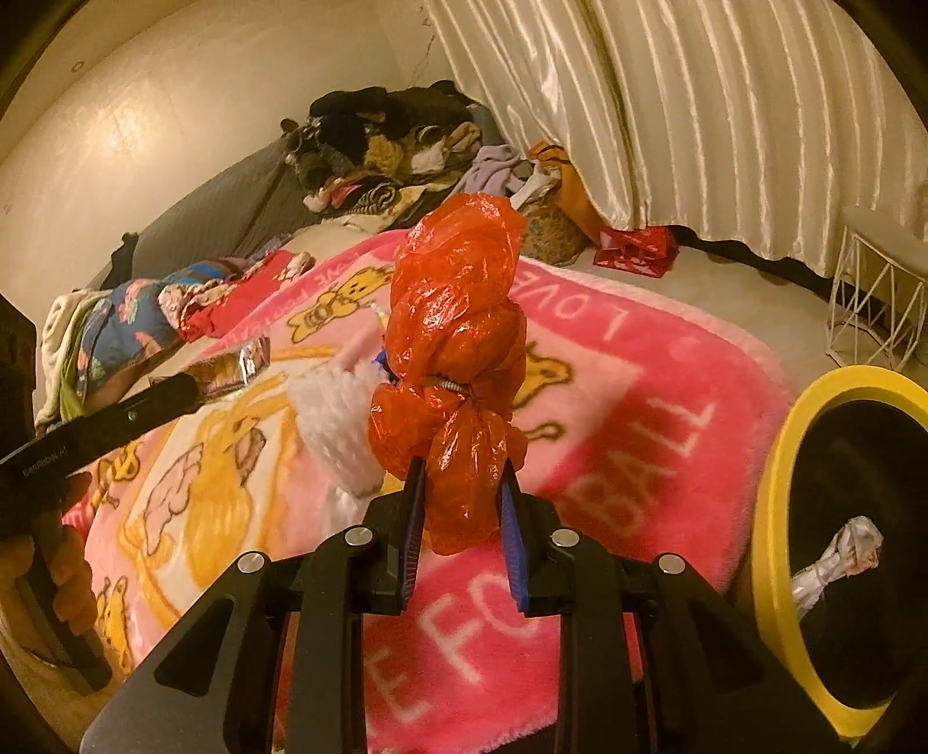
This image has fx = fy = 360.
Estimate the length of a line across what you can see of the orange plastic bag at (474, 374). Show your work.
True span ≈ 4.7 cm
Opposite edges: (391, 374), (525, 374)
Span in the image = 525 - 391 = 134 px
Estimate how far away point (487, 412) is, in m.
0.116
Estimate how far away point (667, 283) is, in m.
1.134
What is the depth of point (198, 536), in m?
0.271
